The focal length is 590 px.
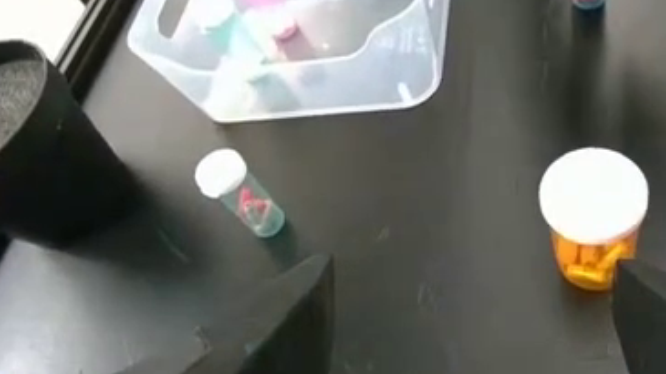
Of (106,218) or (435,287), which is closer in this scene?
(435,287)

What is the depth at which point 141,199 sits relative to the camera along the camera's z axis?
0.432 meters

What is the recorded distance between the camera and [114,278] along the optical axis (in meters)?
0.401

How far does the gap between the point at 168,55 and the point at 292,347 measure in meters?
0.364

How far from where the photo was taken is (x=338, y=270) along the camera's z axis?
34.2 cm

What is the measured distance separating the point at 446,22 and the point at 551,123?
0.111 meters

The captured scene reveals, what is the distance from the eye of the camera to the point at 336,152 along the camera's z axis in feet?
1.277

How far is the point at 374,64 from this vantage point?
0.352 meters

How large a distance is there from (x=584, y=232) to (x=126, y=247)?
29.8 cm

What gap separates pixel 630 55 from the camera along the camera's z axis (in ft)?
1.128

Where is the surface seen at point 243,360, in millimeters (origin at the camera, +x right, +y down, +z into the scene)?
(-10, 20, 70)

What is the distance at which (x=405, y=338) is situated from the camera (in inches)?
12.04

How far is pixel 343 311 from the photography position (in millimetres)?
328

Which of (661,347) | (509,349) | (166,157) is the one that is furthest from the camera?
(166,157)

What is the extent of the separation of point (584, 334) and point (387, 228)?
124 millimetres

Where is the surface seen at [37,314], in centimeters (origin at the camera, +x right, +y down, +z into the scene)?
(-18.5, 8.1, 40.8)

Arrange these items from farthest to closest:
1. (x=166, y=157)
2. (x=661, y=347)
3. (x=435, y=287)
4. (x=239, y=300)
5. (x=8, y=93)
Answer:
(x=166, y=157), (x=8, y=93), (x=239, y=300), (x=435, y=287), (x=661, y=347)

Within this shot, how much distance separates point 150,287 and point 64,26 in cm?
210.9

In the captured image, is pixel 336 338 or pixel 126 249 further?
pixel 126 249

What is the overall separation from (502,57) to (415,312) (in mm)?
182

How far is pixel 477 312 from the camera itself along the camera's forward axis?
0.977 ft

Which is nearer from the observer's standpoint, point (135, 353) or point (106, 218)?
point (135, 353)

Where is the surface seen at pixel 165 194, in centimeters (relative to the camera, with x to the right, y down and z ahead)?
(-11.2, 0.5, 42.5)
